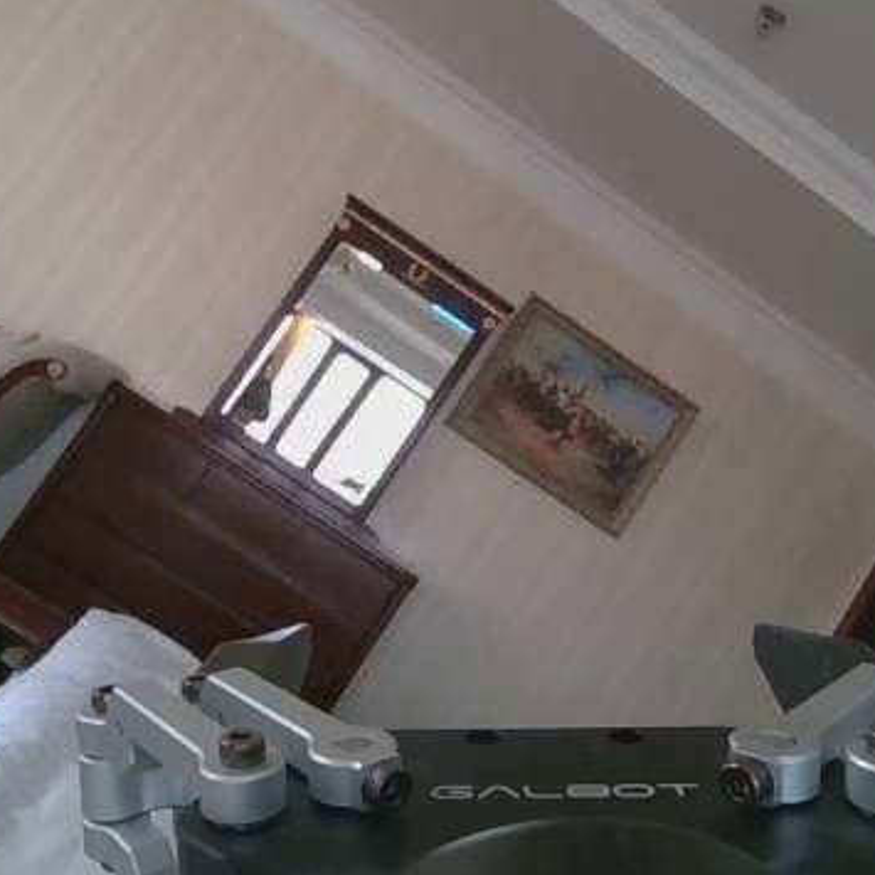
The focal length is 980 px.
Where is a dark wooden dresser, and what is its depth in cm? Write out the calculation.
Position in the image: (158, 521)
Opposite edges: (57, 464), (358, 665)
Span in pixels = √((358 − 57)² + (665 − 464)²) = 362 px
Physical span ≈ 114.6 cm
Distance = focal length × physical span / span in pixels = 980 × 114.6 / 362 = 310.2 cm
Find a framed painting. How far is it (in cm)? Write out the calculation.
Position in the image: (585, 422)
Opposite edges: (488, 357), (657, 472)
Span in pixels = √((657 − 488)² + (472 − 357)²) = 204 px
Physical span ≈ 79.9 cm
Distance = focal length × physical span / span in pixels = 980 × 79.9 / 204 = 383.8 cm
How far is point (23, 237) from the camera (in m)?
3.481
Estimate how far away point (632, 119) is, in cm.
315.0
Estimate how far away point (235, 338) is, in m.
3.582
